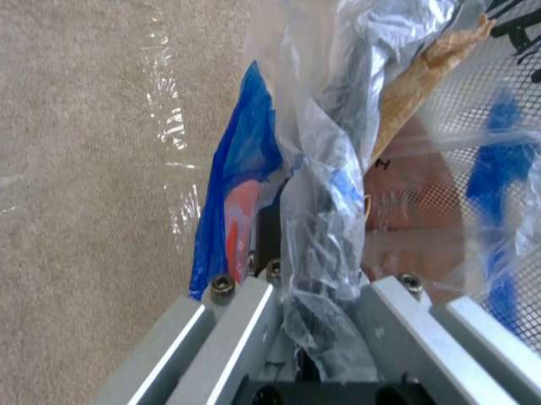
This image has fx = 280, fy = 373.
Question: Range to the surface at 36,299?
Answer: 30.3 centimeters

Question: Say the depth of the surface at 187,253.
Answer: 37.9 centimeters

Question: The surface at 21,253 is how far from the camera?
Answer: 30.4 centimeters

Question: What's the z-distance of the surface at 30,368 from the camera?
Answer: 29.1 centimeters

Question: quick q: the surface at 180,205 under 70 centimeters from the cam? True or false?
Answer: True

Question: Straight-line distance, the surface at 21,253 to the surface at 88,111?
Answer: 14.8 centimeters

